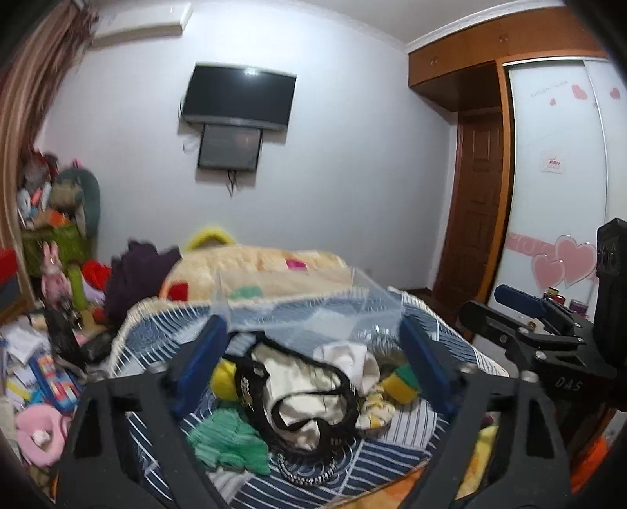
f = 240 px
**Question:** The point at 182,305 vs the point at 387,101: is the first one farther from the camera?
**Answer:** no

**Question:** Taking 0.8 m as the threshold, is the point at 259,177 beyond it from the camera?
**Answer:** yes

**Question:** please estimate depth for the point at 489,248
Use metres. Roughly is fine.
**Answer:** Approximately 1.7 m.

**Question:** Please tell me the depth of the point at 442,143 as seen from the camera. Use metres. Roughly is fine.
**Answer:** 2.0 m, roughly.

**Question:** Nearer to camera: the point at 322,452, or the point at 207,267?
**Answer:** That would be the point at 322,452.

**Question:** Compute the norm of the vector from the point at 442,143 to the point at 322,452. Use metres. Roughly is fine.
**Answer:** That's roughly 2.7 m.

